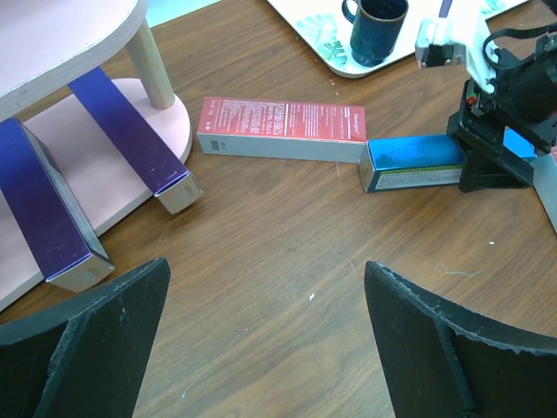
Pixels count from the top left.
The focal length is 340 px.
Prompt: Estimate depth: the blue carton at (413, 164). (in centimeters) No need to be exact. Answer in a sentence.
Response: From the lens, the blue carton at (413, 164) is about 36 cm away.

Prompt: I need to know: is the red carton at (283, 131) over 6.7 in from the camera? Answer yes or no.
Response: Yes

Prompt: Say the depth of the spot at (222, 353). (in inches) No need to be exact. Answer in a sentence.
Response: From the lens, the spot at (222, 353) is about 13 in away.

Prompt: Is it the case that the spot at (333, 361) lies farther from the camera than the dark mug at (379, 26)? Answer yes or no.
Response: No

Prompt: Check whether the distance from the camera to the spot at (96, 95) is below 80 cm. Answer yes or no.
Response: Yes

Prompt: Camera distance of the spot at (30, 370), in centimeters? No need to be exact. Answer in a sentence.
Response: In camera coordinates, the spot at (30, 370) has a depth of 7 cm.

